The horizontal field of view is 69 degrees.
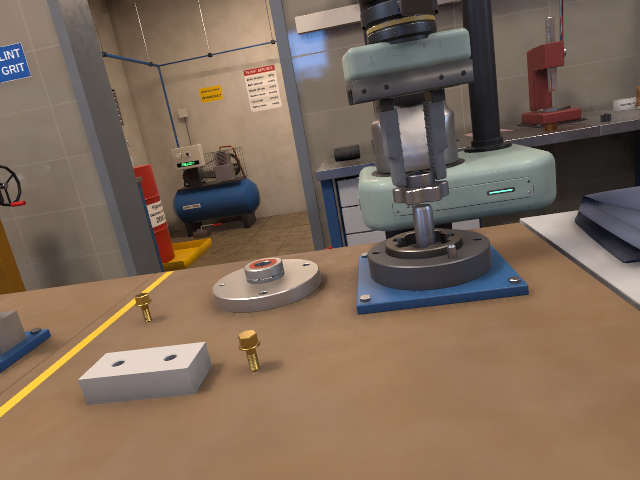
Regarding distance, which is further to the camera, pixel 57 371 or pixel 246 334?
pixel 57 371

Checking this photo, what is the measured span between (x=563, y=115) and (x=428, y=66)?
1595 millimetres

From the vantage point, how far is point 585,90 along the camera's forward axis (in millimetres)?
2087

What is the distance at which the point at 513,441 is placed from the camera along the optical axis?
9.60 inches

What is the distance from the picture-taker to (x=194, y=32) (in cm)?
512.3

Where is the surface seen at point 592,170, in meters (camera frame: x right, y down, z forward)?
(1.279, -0.326, 2.176)

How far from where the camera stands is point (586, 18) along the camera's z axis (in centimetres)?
201.0

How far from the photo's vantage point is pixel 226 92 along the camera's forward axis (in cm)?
526.5

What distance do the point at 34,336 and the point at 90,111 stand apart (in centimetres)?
214.5

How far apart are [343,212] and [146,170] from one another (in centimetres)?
289.1

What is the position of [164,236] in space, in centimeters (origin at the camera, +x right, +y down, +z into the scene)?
(-141.2, -3.2, 421.0)

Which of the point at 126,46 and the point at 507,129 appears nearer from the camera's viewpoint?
the point at 507,129

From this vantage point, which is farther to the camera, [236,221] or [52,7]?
[236,221]

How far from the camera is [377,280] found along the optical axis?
1.527 ft

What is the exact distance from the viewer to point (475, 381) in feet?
0.983

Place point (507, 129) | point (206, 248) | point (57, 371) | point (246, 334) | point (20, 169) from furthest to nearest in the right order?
point (206, 248) > point (20, 169) > point (507, 129) > point (57, 371) > point (246, 334)

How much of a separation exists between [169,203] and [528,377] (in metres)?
5.770

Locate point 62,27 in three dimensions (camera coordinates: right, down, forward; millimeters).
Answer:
(-1231, -1016, 2216)

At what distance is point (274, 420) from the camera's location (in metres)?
0.297

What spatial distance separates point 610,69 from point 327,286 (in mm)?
2158

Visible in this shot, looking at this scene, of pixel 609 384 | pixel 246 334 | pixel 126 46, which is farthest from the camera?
pixel 126 46

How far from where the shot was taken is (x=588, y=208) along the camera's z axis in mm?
564

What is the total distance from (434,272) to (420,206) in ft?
0.254
